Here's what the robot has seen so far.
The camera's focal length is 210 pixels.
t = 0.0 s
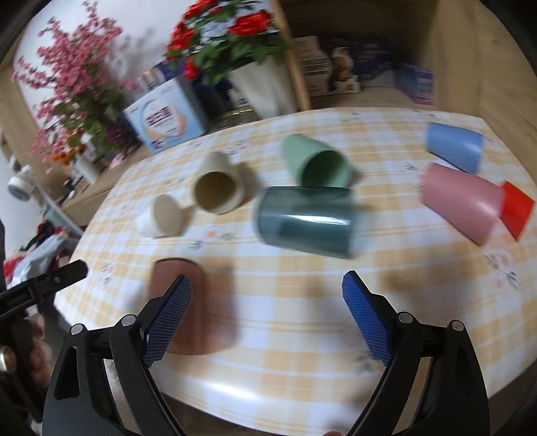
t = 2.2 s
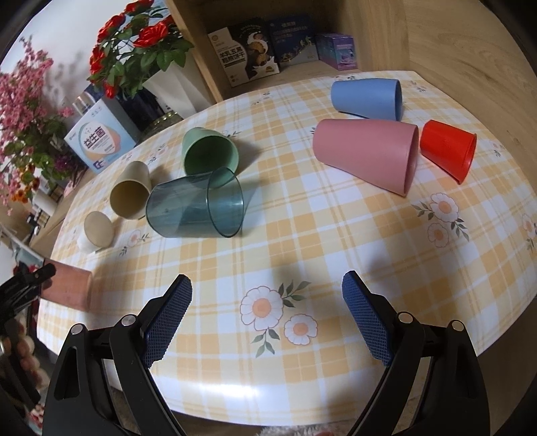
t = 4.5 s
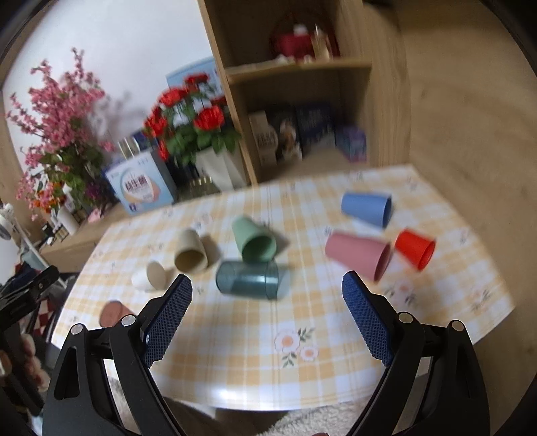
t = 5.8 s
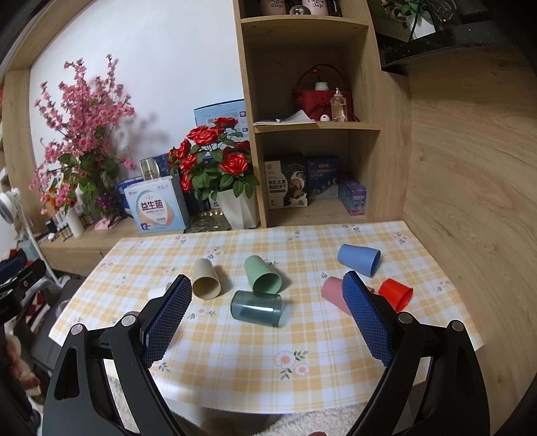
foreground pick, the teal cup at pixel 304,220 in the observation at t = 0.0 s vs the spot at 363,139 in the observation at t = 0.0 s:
the teal cup at pixel 304,220 in the observation at t = 0.0 s
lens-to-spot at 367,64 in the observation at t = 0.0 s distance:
0.50m
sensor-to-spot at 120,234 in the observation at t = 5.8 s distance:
0.92m
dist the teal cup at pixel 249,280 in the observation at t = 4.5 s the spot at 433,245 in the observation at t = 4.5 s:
0.34m
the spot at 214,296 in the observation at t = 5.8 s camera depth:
0.48m
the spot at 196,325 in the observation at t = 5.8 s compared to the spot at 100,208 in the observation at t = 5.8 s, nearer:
the spot at 196,325 in the observation at t = 5.8 s
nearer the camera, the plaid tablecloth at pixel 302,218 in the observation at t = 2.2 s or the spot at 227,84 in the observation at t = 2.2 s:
the plaid tablecloth at pixel 302,218 in the observation at t = 2.2 s
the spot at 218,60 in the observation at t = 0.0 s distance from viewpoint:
0.35m
